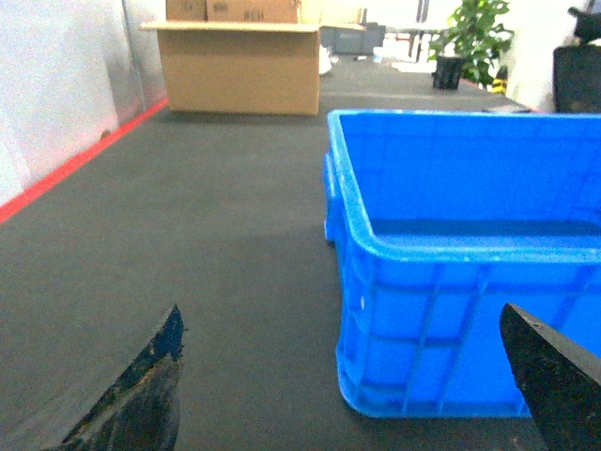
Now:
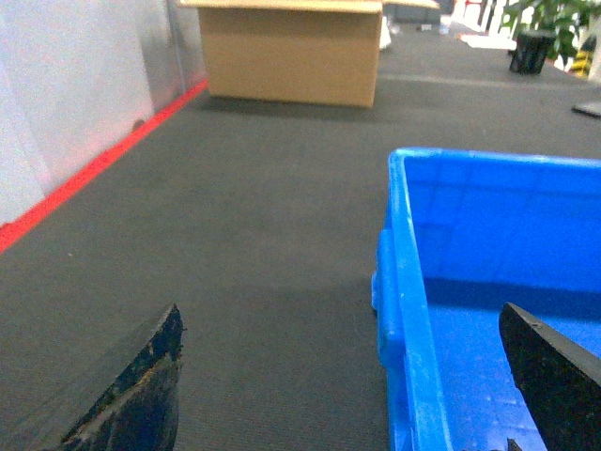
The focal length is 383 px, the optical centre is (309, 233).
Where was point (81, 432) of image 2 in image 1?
on the gripper
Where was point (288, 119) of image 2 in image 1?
[244, 126]
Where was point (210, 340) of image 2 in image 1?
[196, 269]
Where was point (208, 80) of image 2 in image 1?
[168, 97]
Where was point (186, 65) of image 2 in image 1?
[146, 84]
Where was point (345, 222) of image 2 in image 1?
[299, 191]
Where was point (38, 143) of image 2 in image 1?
[18, 140]
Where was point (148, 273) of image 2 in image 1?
[135, 233]
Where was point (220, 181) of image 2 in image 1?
[188, 170]
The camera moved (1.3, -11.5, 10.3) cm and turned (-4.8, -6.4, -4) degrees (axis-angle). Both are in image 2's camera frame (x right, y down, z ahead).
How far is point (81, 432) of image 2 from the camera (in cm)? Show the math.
In image 1: it moves with the camera, so can't triangulate
Depth by eye ~ 6.5 cm
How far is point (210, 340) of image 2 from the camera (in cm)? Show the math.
In image 1: (196, 269)
Lens distortion: small
Without the rotation = (196, 269) rotated by (4.8, 6.4, 4) degrees = (240, 230)
Shift in y = 230 - 340 = -110 px
Pixels from centre = 230 - 233 = -3 px
Depth = (focal length * move down - pixels from centre * move ahead) / shift = (383 * (-11.5) - (-3) * 10.3) / (-110) = (-4404.5 - (-30.9)) / (-110) = -4373.6 / (-110) = 39.8 cm
